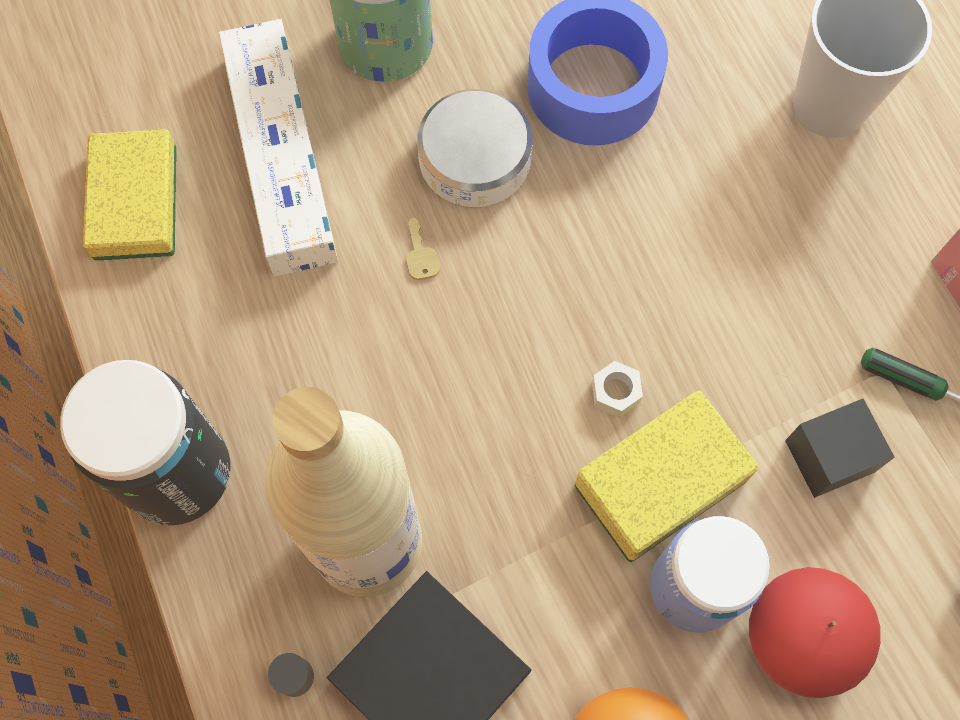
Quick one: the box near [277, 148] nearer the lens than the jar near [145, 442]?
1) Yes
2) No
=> 2)
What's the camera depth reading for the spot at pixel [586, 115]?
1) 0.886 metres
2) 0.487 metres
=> 1)
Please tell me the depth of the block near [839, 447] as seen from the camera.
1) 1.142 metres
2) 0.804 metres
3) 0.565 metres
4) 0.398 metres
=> 2)
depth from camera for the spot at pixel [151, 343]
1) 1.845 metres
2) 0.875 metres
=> 2)
